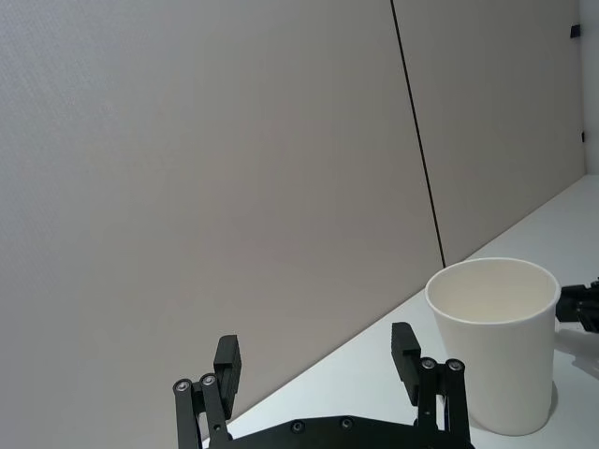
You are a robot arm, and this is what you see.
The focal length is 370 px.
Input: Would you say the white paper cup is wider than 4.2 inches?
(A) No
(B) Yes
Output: A
